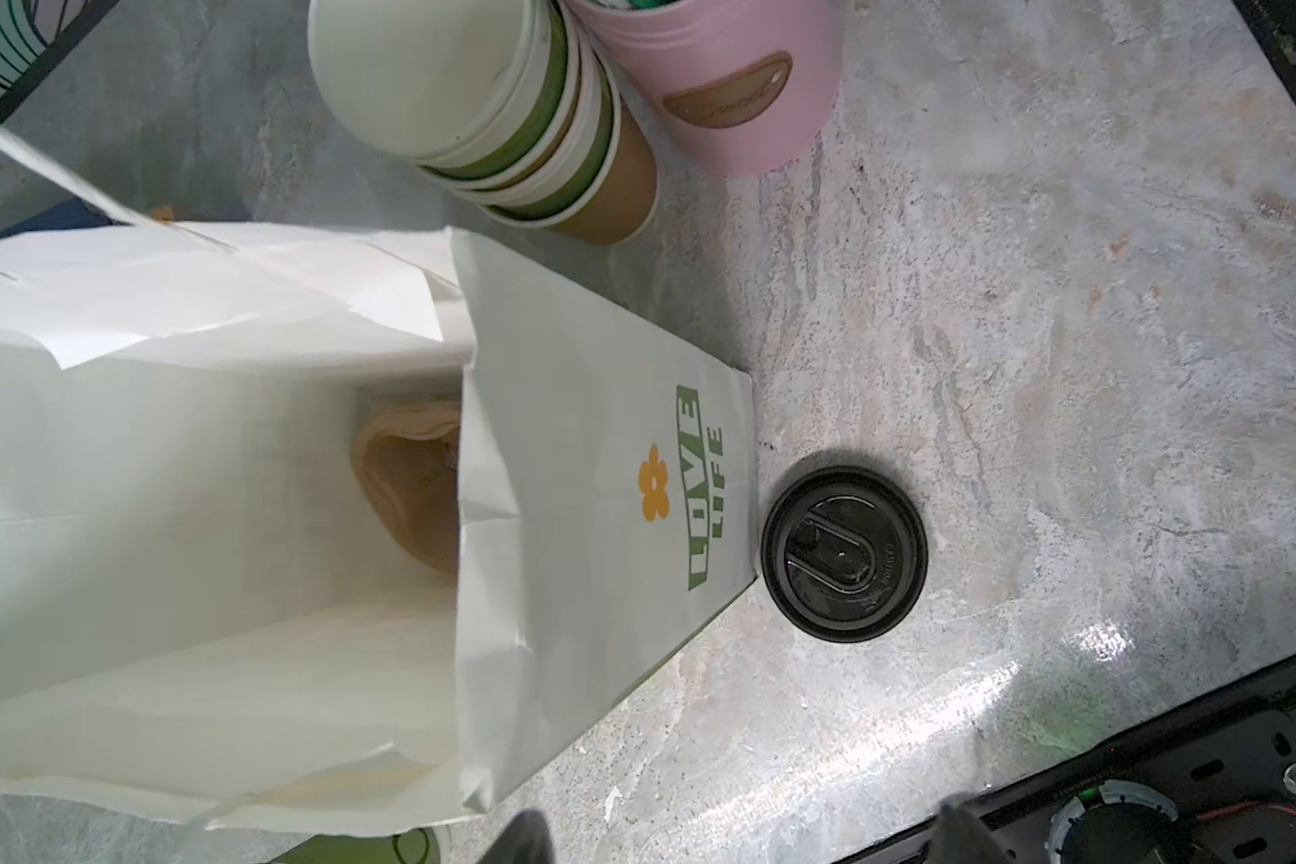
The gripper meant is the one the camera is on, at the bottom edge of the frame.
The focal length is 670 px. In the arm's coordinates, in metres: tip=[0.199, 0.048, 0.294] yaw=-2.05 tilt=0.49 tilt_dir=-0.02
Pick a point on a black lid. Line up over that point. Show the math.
Black lid: pixel (842, 551)
Where the gripper would land: (851, 550)
Error right in the picture: about -0.005 m
Error up in the picture: about -0.001 m
Picture right, in the arm's axes = (cos(yaw), sin(yaw)) = (cos(-2.05), sin(-2.05)) = (-0.461, -0.887)
Picture up, in the arm's axes = (-sin(yaw), cos(yaw)) = (0.887, -0.461)
Move = error right * picture right + error up * picture up = -0.005 * (-0.461, -0.887) + (-0.001) * (0.887, -0.461) = (0.001, 0.005) m
New position = tip + move = (0.199, 0.048) + (0.001, 0.005) = (0.200, 0.053) m
Distance to move = sqrt(0.001^2 + 0.005^2) = 0.005 m
Already lined up (within 0.02 m)? 0.005 < 0.02, so yes
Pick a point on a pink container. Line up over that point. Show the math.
Pink container: pixel (735, 57)
Where the gripper would land: (851, 550)
Error right in the picture: about -0.040 m
Error up in the picture: about 0.196 m
Picture right, in the arm's axes = (cos(yaw), sin(yaw)) = (cos(-2.05), sin(-2.05)) = (-0.461, -0.887)
Picture up, in the arm's axes = (-sin(yaw), cos(yaw)) = (0.887, -0.461)
Move = error right * picture right + error up * picture up = -0.040 * (-0.461, -0.887) + 0.196 * (0.887, -0.461) = (0.192, -0.055) m
New position = tip + move = (0.199, 0.048) + (0.192, -0.055) = (0.391, -0.007) m
Distance to move = sqrt(0.192^2 + (-0.055)^2) = 0.200 m
Already lined up (within 0.02 m)? 0.200 >= 0.02, so no
